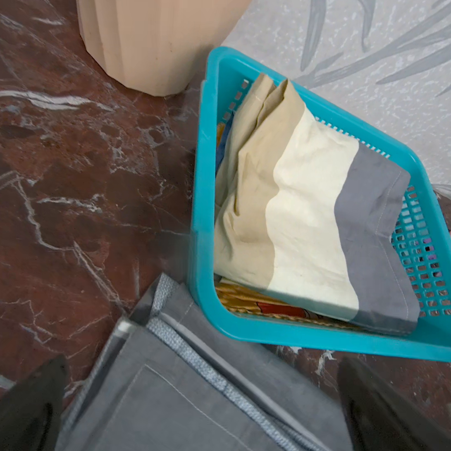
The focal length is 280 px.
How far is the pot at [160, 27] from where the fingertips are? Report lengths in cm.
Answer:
27
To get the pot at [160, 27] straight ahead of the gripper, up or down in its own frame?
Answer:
up
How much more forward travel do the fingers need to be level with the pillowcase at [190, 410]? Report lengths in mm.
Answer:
81
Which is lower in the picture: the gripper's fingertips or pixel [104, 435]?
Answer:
pixel [104, 435]
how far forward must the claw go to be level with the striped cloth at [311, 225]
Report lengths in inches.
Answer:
8
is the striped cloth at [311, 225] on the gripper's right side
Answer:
yes
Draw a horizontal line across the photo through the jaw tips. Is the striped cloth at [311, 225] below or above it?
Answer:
above
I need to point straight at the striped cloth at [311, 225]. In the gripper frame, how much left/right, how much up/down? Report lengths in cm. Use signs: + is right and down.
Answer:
[13, 6]
